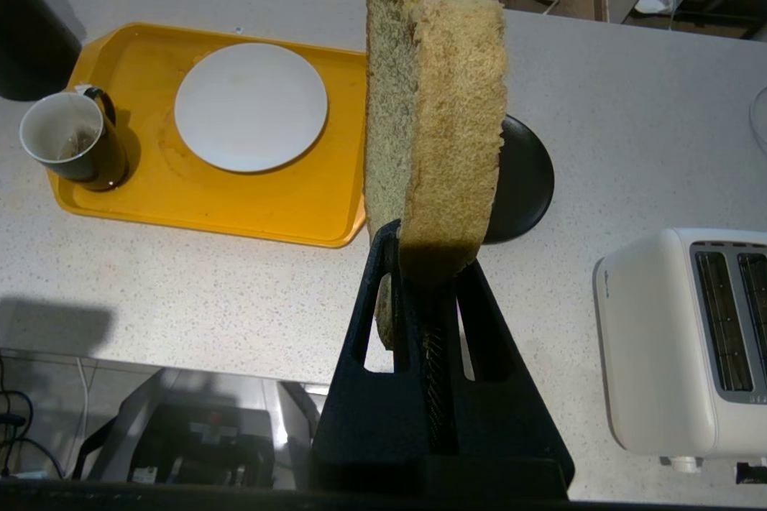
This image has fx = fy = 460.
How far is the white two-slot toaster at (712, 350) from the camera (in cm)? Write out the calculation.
Actual size ≈ 21.1 cm
Opposite edges: (699, 228), (724, 457)
Size in pixels = √((724 − 699)² + (457 − 228)²) = 230 px
Depth = focal length × actual size / size in pixels = 460 × 21.1 / 230 = 42.2 cm
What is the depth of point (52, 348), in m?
0.54
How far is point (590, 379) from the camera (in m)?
0.57
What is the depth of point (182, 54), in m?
0.67
